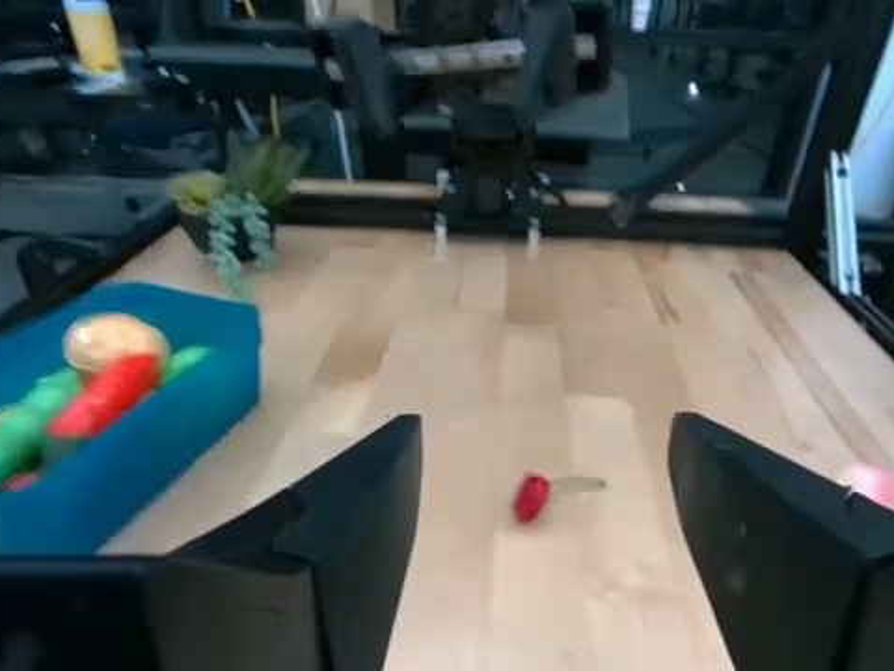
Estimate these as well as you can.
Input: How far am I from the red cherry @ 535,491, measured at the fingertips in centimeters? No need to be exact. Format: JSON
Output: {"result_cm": 23}
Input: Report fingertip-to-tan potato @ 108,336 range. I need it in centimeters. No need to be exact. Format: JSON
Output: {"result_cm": 34}
